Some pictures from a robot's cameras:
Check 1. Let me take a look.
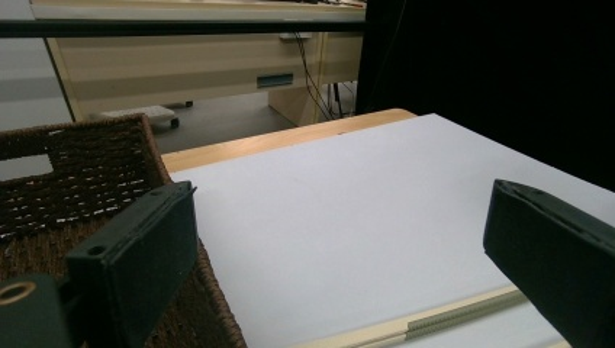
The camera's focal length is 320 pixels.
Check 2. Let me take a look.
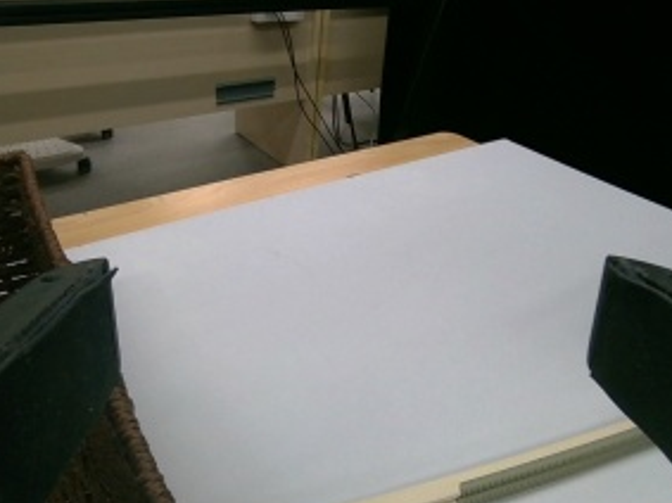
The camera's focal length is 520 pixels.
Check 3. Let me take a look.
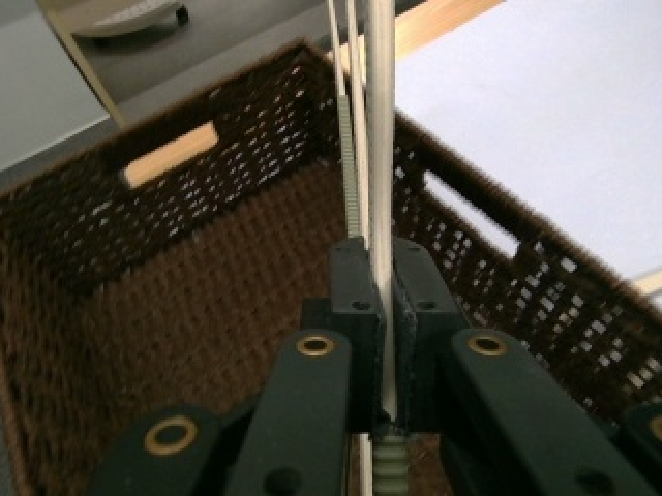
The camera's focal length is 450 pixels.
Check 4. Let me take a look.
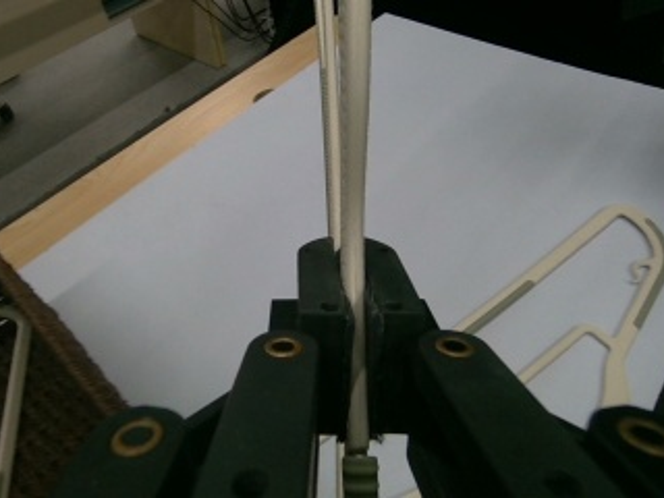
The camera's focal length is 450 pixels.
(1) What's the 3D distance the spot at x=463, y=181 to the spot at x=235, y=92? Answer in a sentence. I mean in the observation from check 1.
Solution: I'd say 1330 mm.
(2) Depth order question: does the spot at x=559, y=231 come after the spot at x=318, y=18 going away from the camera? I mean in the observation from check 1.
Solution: no
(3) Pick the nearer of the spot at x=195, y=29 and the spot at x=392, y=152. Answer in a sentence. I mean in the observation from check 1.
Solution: Pretty sure it's the spot at x=392, y=152.
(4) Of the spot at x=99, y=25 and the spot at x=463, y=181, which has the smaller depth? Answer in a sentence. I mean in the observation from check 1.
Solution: The closer one is the spot at x=463, y=181.
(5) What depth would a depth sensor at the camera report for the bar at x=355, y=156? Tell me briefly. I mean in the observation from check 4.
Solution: Depth: 80 mm.
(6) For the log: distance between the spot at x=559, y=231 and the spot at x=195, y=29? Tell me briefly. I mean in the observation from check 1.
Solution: 1175 mm or so.
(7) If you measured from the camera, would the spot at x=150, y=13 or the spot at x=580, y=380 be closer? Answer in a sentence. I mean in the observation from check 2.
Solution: The spot at x=580, y=380 is in front.
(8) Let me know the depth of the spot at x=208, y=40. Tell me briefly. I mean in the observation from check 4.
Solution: Approximately 1701 mm.
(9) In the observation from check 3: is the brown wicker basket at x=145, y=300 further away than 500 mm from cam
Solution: no
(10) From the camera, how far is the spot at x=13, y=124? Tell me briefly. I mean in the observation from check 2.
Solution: 1298 mm or so.
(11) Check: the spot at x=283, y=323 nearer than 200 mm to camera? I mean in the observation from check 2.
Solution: no
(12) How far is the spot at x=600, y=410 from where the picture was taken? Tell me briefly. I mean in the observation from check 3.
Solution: 264 mm from the camera.
